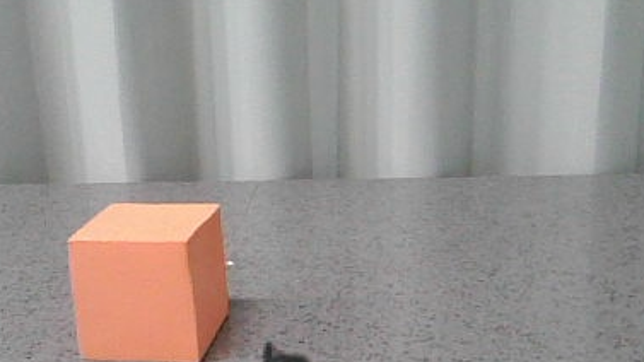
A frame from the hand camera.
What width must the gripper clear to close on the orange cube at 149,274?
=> ~8.1 centimetres.
